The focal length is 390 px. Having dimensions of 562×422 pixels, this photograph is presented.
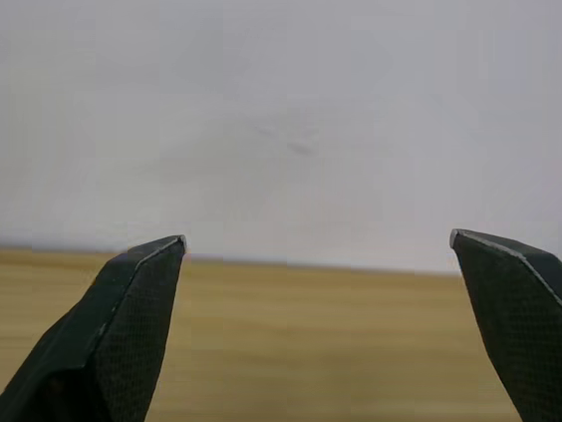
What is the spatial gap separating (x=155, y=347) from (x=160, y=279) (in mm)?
14

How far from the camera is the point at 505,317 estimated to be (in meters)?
0.08

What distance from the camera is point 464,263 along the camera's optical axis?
9.5 centimetres

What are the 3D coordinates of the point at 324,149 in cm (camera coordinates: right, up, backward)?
(3.7, 5.2, -33.0)

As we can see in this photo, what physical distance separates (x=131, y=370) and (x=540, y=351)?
0.234 feet

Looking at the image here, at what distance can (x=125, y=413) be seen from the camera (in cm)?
6.6

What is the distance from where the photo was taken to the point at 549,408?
0.212ft

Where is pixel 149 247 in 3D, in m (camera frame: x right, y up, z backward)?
(-0.029, -0.008, -0.088)

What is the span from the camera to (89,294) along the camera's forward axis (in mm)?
68

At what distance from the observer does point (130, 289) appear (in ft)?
0.23

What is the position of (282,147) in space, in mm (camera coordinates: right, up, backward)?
(1, 53, -329)

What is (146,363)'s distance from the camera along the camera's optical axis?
7.5cm

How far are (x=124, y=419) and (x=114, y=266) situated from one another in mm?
27

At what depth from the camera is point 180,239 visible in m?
0.10

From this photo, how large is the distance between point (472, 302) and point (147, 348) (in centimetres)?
7.3

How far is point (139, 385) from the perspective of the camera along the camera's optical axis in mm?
71
